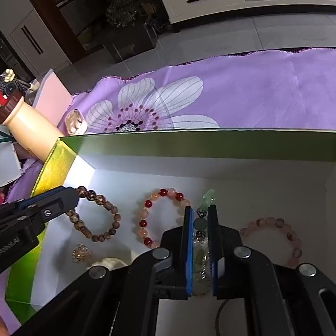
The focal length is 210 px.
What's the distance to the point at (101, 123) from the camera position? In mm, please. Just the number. 329
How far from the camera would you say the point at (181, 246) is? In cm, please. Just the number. 8.2
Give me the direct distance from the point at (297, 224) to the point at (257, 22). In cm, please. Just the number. 156.1
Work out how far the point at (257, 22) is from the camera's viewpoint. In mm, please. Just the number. 1138
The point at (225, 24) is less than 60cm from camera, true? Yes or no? no
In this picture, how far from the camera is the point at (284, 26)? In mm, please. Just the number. 1012
